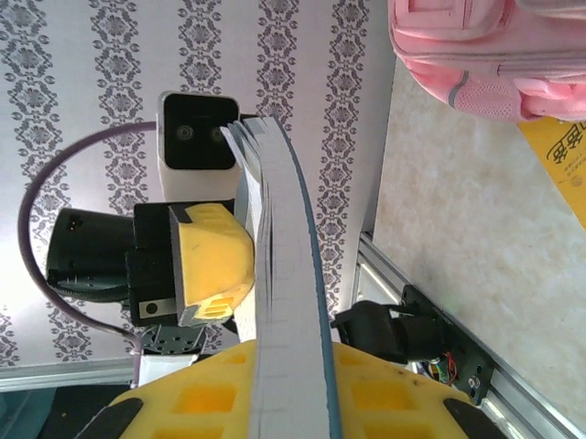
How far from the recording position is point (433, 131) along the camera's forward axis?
0.52m

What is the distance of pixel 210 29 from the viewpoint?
61.4cm

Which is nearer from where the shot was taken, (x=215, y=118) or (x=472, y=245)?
(x=215, y=118)

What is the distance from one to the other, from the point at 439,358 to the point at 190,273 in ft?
1.48

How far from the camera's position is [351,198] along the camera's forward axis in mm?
764

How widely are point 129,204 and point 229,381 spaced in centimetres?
67.6

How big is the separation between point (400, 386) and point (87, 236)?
0.24 meters

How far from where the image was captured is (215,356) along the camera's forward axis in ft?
0.27

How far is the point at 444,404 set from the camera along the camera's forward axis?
0.06 metres

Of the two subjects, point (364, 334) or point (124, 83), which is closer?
point (364, 334)

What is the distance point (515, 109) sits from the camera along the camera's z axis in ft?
1.02

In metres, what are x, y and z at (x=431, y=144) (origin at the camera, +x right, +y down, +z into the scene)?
(0.204, -0.117, 0.530)

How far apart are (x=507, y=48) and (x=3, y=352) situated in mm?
954

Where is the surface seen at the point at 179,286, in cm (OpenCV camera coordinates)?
(-4.8, 2.7, 15.2)

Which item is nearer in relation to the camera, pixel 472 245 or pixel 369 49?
pixel 472 245

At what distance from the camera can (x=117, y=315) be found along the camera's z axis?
71.6 centimetres

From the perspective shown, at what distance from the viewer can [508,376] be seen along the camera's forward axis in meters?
0.39
